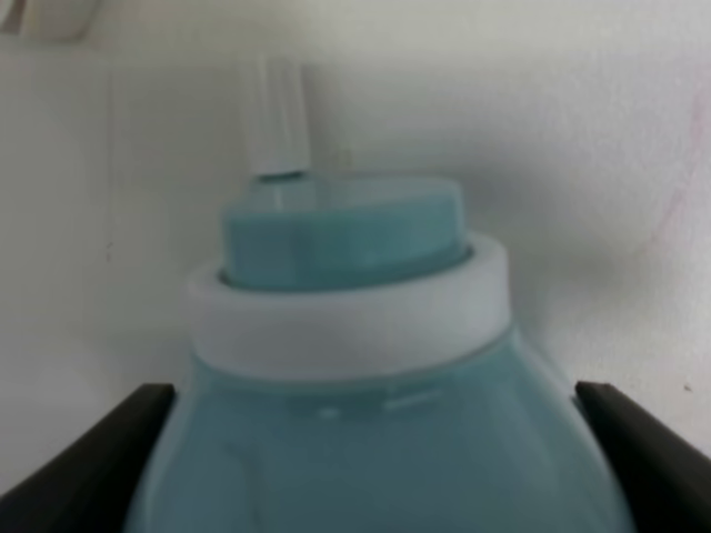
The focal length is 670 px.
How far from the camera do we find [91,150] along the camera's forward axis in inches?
5.40

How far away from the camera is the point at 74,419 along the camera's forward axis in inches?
6.17

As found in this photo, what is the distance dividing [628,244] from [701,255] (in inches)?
0.52

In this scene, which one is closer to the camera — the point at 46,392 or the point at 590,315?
the point at 590,315

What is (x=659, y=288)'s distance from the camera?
0.420ft

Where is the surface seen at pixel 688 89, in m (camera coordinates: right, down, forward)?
(0.058, -0.031, 0.117)

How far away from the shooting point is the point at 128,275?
145 mm

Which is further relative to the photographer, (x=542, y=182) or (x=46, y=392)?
(x=46, y=392)

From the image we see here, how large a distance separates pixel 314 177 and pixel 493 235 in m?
0.037

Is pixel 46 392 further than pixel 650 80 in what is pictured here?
Yes

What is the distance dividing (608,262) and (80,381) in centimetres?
11.7

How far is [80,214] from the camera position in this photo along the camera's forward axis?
142 mm

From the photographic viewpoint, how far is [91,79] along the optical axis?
0.438 feet

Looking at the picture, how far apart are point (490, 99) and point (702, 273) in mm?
51

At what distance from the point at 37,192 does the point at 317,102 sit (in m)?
0.063

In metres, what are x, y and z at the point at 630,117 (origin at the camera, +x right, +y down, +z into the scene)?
(0.049, -0.027, 0.120)

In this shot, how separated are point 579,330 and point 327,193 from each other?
56 millimetres

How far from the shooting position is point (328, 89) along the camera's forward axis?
0.413 ft

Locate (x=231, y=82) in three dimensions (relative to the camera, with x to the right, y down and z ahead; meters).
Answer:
(-0.023, -0.036, 0.129)

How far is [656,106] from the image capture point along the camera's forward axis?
11.9 centimetres

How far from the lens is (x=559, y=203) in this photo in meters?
0.126
